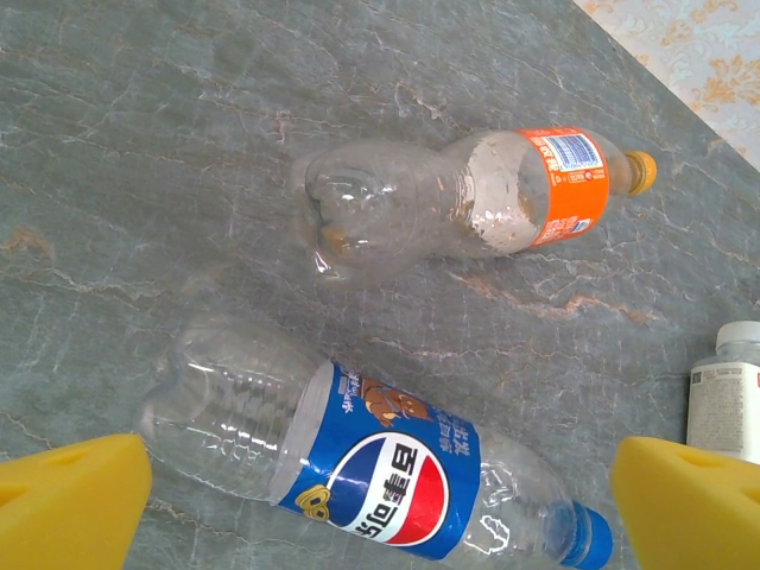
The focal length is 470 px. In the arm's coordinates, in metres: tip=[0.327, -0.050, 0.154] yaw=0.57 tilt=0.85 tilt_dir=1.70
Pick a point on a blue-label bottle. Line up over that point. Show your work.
Blue-label bottle: at (380, 475)
Going straight down, the gripper lands at: (277, 446)
Gap right in the image ≈ 0.041 m
Gap up in the image ≈ -0.012 m
Image right, in the arm's axes = (cos(yaw), sin(yaw)) = (cos(0.57), sin(0.57)) = (0.842, 0.540)
Image up, in the arm's axes = (-sin(yaw), cos(yaw)) = (-0.540, 0.842)
Move = gap right × image right + gap up × image up = 0.041 × (0.842, 0.540) + (-0.012) × (-0.540, 0.842) = (0.041, 0.012) m
Target = tip + move = (0.327, -0.050) + (0.041, 0.012) = (0.368, -0.038) m
Length of the move = √(0.041² + 0.012²) = 0.043 m
Lined up to begin with (within 0.02 m)? 0.043 ≥ 0.02, so no
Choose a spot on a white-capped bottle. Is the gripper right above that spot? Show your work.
White-capped bottle: at (730, 398)
Going straight down, the gripper lands at: (277, 446)
Gap right in the image ≈ 0.304 m
Gap up in the image ≈ 0.022 m
Image right, in the arm's axes = (cos(yaw), sin(yaw)) = (cos(0.57), sin(0.57)) = (0.842, 0.540)
Image up, in the arm's axes = (-sin(yaw), cos(yaw)) = (-0.540, 0.842)
Move = gap right × image right + gap up × image up = 0.304 × (0.842, 0.540) + 0.022 × (-0.540, 0.842) = (0.244, 0.183) m
Target = tip + move = (0.327, -0.050) + (0.244, 0.183) = (0.571, 0.133) m
Length of the move = √(0.244² + 0.183²) = 0.305 m
Lined up (within 0.02 m)? 0.305 ≥ 0.02, so no
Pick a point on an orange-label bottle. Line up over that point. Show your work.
Orange-label bottle: at (475, 207)
Going straight down, the gripper lands at: (277, 446)
Gap right in the image ≈ 0.092 m
Gap up in the image ≈ 0.110 m
Image right, in the arm's axes = (cos(yaw), sin(yaw)) = (cos(0.57), sin(0.57)) = (0.842, 0.540)
Image up, in the arm's axes = (-sin(yaw), cos(yaw)) = (-0.540, 0.842)
Move = gap right × image right + gap up × image up = 0.092 × (0.842, 0.540) + 0.110 × (-0.540, 0.842) = (0.018, 0.142) m
Target = tip + move = (0.327, -0.050) + (0.018, 0.142) = (0.345, 0.092) m
Length of the move = √(0.018² + 0.142²) = 0.143 m
Lined up to begin with (within 0.02 m)? 0.143 ≥ 0.02, so no
